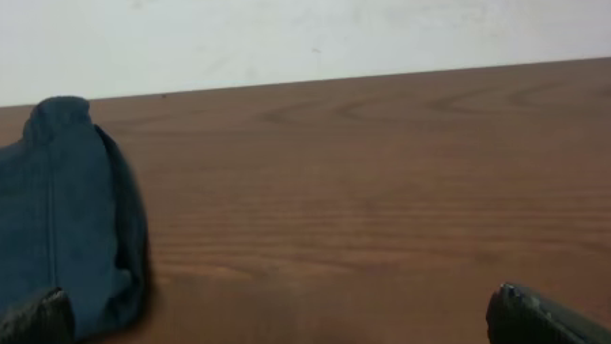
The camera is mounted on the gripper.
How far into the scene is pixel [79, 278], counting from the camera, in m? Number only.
0.246
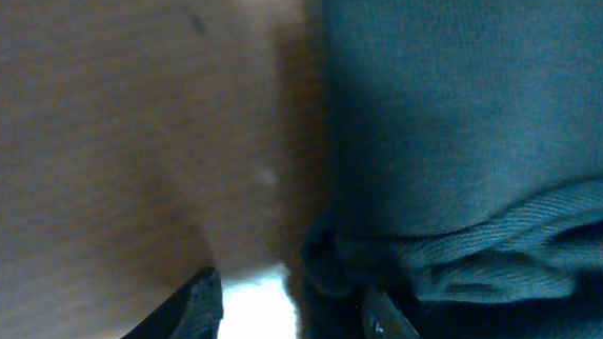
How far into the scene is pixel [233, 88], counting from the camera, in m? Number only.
0.089
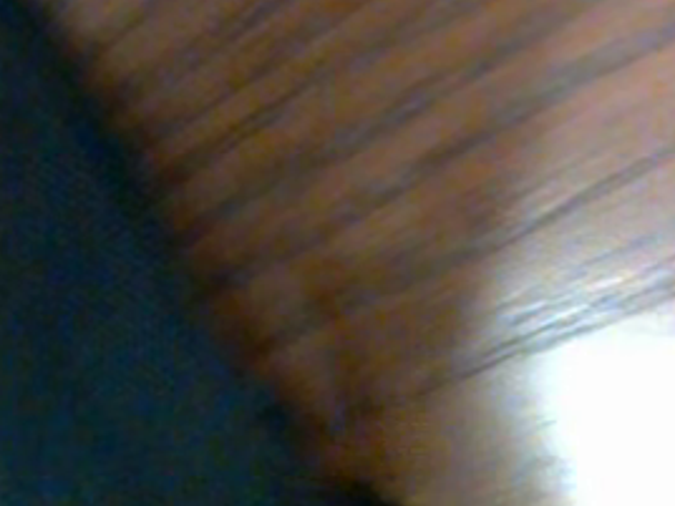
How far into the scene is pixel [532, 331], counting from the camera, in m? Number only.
0.086
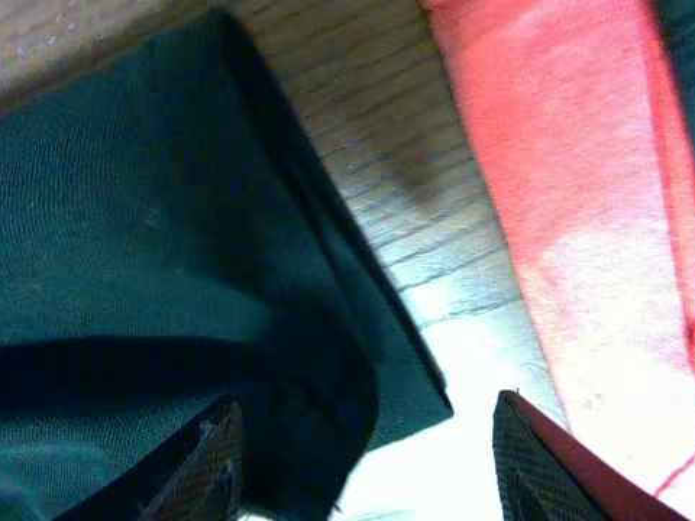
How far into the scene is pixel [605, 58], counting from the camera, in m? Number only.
0.108
